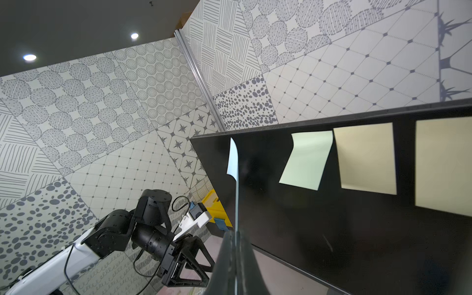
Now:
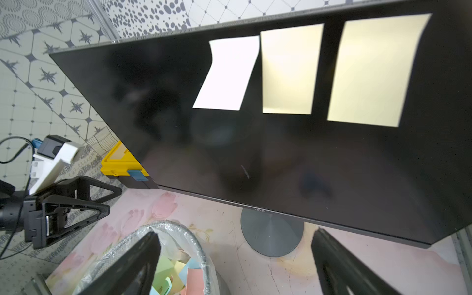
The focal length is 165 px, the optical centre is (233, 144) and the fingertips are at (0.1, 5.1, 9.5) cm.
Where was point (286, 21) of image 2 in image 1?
[356, 121]
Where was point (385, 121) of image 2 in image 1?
out of view
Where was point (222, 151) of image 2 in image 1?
[300, 216]
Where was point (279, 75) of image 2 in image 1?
[355, 159]
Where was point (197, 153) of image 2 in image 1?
[273, 211]
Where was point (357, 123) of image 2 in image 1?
[455, 213]
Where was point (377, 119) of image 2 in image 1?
out of view
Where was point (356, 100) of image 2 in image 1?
[447, 190]
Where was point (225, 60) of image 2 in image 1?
[304, 147]
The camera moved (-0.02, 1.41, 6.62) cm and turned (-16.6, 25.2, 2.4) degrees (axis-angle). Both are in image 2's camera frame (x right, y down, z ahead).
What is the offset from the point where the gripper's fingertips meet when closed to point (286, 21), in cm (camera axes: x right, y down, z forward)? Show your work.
Same point in image 1: (356, 121)
Lens distortion: small, but non-square pixels can throw off triangulation
Estimated depth ≈ 14.3 cm
Right of the camera ≈ 4.6 cm
Down from the camera ≈ -10.0 cm
From the fingertips = (right, down, depth) - fingertips = (4.6, -10.0, 14.3) - (0.1, 5.1, 9.5) = (4.5, -15.1, 4.8) cm
If I closed now, would that point be between the fingertips? no
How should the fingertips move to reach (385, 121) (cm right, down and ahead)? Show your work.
Same point in image 1: out of view, so can't triangulate
Estimated depth ≈ 16.8 cm
Right of the camera = (x - centre x) · depth / focal length = (385 - 233) · 16.8 / 165 = 15.5 cm
Down from the camera = (y - centre y) · depth / focal length = (121 - 144) · 16.8 / 165 = -2.3 cm
From the fingertips = (right, down, depth) - fingertips = (15.5, -2.3, 16.8) - (0.1, 5.1, 9.5) = (15.4, -7.4, 7.3) cm
If I closed now, would that point be between the fingertips? no
